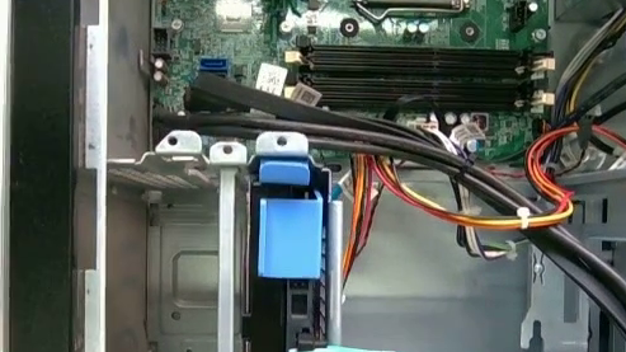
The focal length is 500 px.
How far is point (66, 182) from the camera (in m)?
0.148
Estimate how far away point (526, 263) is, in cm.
32.7
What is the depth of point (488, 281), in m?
0.328
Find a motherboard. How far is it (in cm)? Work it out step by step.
Location: (348, 15)
Edge pixels: (154, 41), (546, 41)
Apparent size = 546 - 154 = 392 px
True size ≈ 24.0 cm
Depth = focal length × true size / apparent size = 500 × 24.0 / 392 = 30.6 cm
